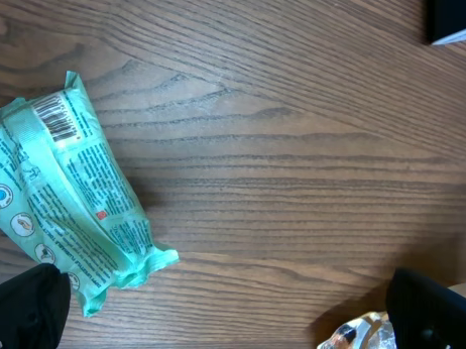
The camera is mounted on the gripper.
Depth-wise, along the approach, the teal packet seen at (x=31, y=163) lies in front of the fingers by 7.8 centimeters.
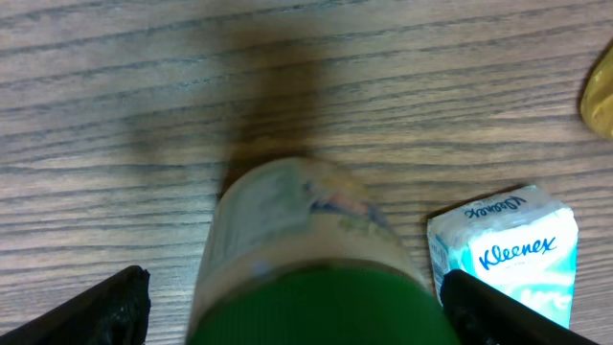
Depth-wise, along the approach, the bottle seen at (x=597, y=102) lies in front of the fingers by 5.1 centimeters.
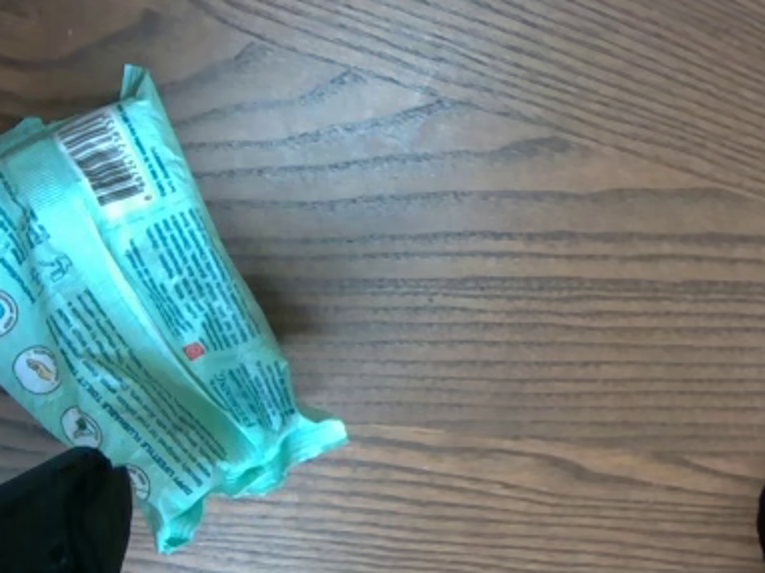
Depth-wise, along the approach, the teal packet seen at (x=55, y=249) lies in front of the fingers by 7.8 centimeters.
